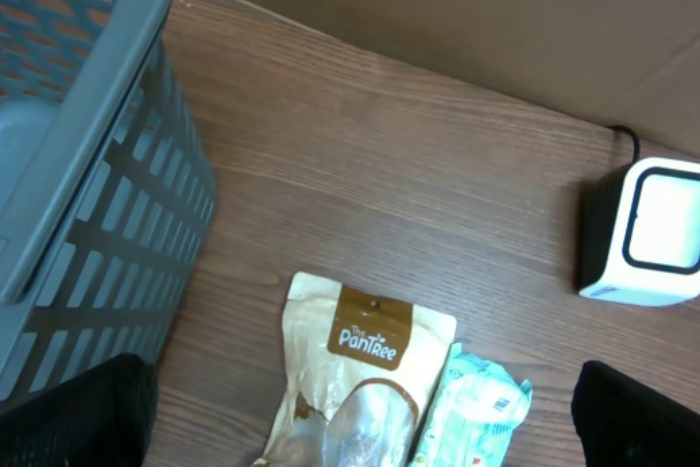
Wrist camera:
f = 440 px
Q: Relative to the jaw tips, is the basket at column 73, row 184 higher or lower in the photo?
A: Higher
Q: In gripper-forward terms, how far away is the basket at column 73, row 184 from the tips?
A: 5.5 centimetres
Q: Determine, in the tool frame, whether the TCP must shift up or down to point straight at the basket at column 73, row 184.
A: Up
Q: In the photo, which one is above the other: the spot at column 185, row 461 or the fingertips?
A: The fingertips
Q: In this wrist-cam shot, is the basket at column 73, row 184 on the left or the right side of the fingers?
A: Left
